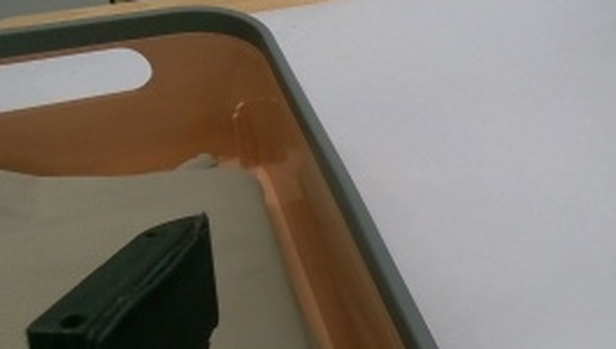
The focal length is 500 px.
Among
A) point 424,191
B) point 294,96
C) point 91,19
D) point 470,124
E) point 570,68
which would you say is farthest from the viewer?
point 570,68

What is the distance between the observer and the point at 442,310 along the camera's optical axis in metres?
0.22

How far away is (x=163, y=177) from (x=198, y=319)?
0.17 metres

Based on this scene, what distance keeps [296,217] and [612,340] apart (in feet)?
0.51

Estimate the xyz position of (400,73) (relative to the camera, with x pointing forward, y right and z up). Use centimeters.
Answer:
(35.7, 6.7, 7.2)

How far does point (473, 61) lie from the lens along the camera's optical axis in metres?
0.36

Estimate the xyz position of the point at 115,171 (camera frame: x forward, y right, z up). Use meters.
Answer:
(0.280, -0.100, 0.001)

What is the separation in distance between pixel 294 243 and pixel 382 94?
141mm

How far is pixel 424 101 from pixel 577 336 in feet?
0.59

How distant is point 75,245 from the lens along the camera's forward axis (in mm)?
212

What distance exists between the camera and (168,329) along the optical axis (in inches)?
3.03

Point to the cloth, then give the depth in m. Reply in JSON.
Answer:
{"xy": [33, 231], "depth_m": 0.219}

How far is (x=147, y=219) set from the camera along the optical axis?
22.2 cm

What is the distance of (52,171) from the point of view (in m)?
0.27

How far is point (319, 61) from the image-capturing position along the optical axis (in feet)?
1.22

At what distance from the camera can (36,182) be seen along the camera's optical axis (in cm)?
24.5

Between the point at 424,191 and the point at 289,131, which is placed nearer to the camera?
the point at 289,131

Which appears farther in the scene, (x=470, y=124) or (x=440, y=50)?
(x=440, y=50)
